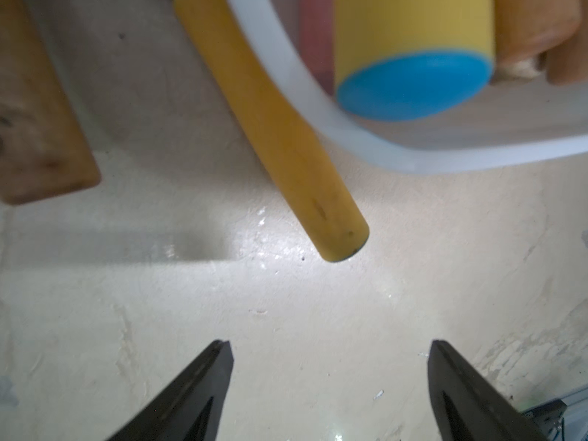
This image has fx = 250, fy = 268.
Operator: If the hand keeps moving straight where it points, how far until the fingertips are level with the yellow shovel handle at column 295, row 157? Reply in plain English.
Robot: Ignoring sideways offset, the yellow shovel handle at column 295, row 157 is ahead of the fingertips along the gripper's pointing direction by 25 millimetres.
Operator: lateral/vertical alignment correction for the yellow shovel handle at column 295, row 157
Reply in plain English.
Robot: Lining the jaws up with the yellow shovel handle at column 295, row 157 requires a translation of 13 millimetres to the left and 64 millimetres up.
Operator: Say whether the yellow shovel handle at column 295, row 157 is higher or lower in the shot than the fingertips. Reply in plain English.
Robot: The yellow shovel handle at column 295, row 157 is higher in the shot.
